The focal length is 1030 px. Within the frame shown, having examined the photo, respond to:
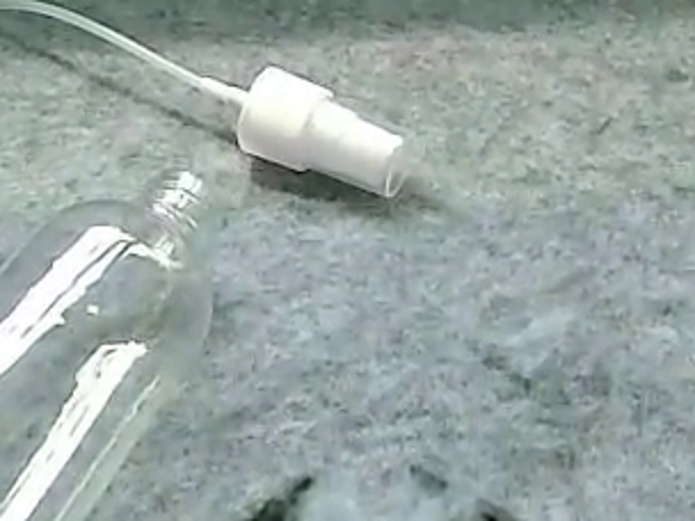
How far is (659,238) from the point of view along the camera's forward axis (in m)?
0.263

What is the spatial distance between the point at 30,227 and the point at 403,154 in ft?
0.313

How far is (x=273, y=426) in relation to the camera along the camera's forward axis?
0.225 m

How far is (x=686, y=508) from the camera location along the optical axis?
8.35 inches

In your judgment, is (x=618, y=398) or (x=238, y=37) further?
(x=238, y=37)

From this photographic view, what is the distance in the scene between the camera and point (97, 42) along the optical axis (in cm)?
31.4

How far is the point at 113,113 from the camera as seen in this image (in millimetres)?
293

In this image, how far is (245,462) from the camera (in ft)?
0.718

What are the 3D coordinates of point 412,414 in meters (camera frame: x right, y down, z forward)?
(0.014, 0.034, 0.227)

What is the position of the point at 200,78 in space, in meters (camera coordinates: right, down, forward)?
(-0.039, -0.048, 0.280)

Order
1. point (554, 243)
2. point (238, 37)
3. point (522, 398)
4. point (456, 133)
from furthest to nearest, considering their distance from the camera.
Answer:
point (238, 37) > point (456, 133) > point (554, 243) > point (522, 398)

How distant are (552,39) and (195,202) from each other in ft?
0.413

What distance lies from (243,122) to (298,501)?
15.7 centimetres

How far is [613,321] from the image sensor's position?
24.5 cm

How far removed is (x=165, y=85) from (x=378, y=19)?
70mm

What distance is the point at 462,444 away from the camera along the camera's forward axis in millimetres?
222

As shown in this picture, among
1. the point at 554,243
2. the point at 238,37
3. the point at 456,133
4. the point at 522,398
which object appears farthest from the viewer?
the point at 238,37

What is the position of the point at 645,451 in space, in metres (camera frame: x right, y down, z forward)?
(0.065, 0.042, 0.221)

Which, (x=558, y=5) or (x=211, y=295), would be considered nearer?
(x=211, y=295)

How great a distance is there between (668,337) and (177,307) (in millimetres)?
116

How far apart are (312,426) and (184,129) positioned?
0.340ft

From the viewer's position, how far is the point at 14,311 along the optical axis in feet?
0.652
